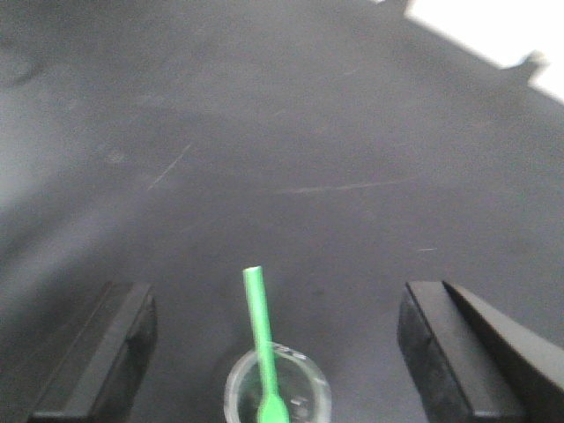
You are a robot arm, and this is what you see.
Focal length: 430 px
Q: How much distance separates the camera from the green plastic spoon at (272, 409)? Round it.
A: That's 22 cm.
